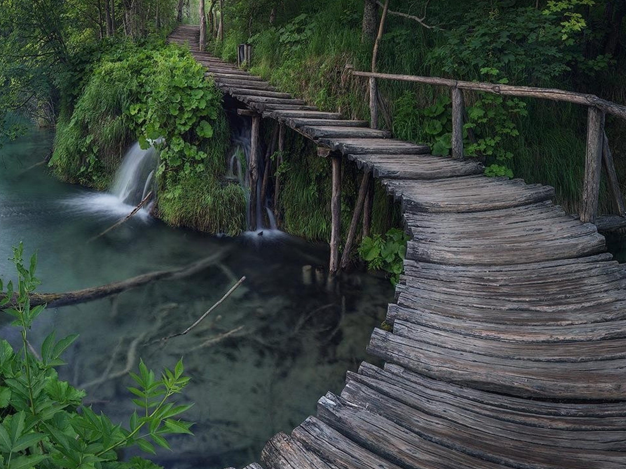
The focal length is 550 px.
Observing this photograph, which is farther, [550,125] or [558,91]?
[550,125]

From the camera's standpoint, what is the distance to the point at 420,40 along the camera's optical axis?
9.89 m

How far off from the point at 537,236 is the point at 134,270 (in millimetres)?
6384

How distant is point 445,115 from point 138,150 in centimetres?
732

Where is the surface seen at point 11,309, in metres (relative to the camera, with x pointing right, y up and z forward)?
(-1.59, -0.40, 2.79)

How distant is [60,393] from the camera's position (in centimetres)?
319

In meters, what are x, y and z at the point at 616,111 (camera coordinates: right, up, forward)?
(2.68, 1.08, 4.99)

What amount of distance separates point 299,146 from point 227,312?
13.6 feet

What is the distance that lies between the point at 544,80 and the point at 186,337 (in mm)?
7105

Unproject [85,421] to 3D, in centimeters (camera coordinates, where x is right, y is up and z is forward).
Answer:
(-116, -96, 271)

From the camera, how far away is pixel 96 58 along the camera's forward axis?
49.7ft

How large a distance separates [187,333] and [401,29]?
6.42m

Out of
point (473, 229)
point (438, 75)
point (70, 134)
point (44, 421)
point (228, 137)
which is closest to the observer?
point (44, 421)

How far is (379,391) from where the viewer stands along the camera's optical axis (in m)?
3.13

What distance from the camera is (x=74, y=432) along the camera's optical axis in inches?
132

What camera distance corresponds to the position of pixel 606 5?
9996 mm

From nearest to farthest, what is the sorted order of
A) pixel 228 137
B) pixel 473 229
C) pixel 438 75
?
pixel 473 229, pixel 438 75, pixel 228 137

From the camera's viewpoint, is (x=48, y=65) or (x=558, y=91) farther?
(x=48, y=65)

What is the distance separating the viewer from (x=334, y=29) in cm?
1096

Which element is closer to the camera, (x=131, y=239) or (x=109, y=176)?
(x=131, y=239)

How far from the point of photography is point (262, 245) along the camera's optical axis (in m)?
10.1

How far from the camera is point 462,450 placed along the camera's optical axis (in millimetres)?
2675

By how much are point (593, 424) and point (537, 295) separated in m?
1.34
